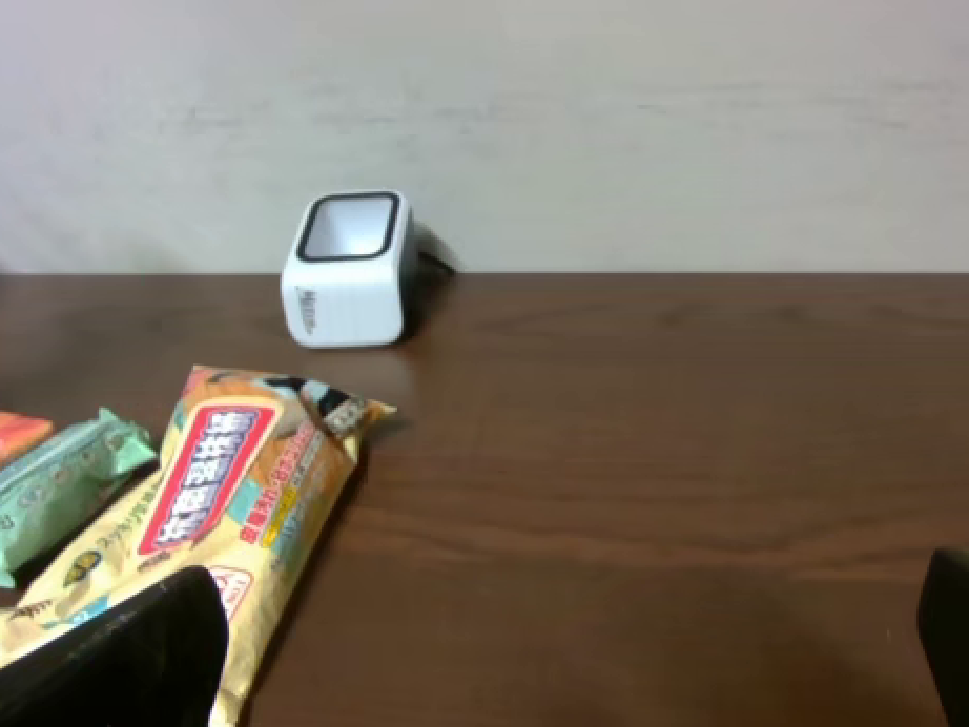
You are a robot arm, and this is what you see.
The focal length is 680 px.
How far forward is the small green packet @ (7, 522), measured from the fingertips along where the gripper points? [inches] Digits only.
7.4
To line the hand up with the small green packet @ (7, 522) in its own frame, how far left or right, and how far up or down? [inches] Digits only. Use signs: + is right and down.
-10.3, 4.9
